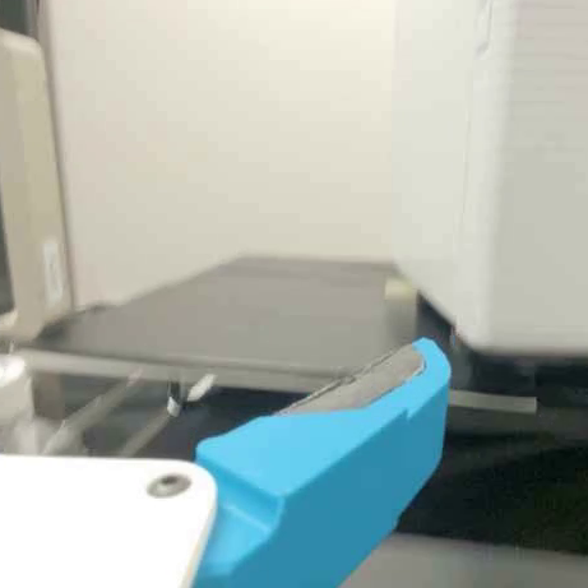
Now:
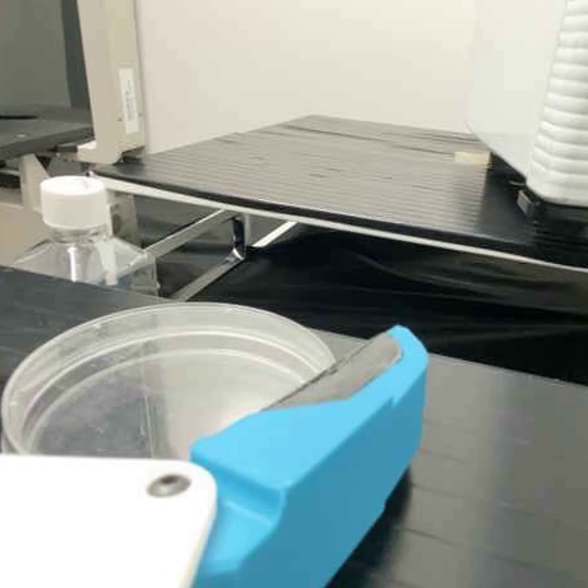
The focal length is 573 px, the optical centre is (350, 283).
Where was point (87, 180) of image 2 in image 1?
[6, 359]
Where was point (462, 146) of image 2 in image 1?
[390, 277]
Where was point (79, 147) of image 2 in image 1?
out of view
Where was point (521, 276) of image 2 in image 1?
hidden
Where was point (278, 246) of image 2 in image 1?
[216, 391]
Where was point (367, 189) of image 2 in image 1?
[303, 335]
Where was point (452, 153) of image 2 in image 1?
[381, 285]
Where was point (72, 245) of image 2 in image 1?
out of view
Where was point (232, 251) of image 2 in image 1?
[165, 409]
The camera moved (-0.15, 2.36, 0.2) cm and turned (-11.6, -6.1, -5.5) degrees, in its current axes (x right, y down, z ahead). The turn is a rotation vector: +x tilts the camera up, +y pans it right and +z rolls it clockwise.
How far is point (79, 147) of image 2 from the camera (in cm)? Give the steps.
Same point in image 1: out of view, so can't triangulate
Estimated depth ≈ 48.9 cm
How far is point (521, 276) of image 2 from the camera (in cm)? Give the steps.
Same point in image 1: hidden, so can't triangulate
Estimated depth ≈ 78.5 cm
